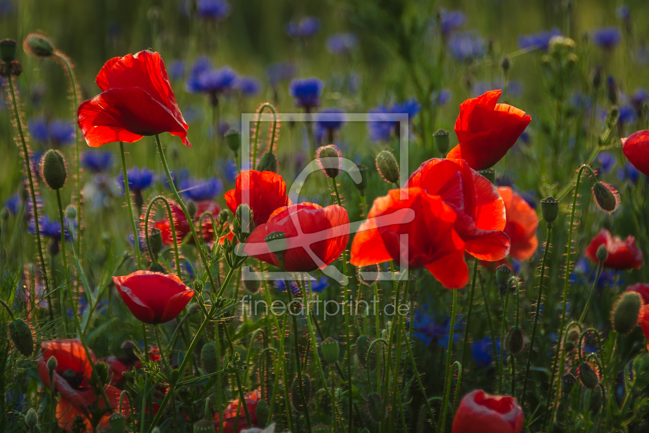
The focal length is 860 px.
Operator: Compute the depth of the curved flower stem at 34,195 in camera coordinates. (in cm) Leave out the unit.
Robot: 49.7
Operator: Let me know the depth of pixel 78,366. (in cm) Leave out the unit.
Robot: 44.8
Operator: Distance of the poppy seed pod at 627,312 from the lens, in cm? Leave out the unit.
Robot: 41.7
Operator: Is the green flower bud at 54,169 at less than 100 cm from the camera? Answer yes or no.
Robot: Yes.
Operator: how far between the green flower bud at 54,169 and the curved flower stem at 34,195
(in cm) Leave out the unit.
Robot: 5.6
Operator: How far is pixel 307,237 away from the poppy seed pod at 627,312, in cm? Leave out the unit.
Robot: 16.1
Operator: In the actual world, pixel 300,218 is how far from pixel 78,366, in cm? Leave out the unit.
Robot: 15.4
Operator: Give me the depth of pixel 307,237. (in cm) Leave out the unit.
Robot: 38.4
